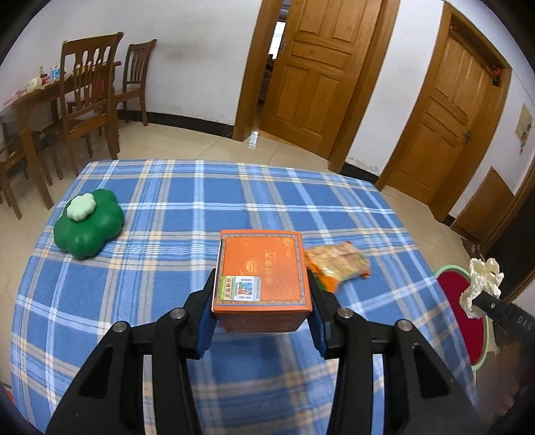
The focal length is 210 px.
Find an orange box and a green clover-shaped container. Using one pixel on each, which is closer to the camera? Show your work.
Orange box: pixel (260, 287), depth ≈ 8.7 cm
Green clover-shaped container: pixel (110, 221), depth ≈ 17.0 cm
Depths: 8.7 < 17.0
Answer: orange box
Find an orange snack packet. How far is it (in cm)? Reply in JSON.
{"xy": [333, 263], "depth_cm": 16.9}
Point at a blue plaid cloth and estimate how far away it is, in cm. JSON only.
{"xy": [259, 384], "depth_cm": 12.0}
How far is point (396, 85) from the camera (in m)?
1.05
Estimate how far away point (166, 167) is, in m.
0.29
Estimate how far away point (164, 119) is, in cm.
169.9
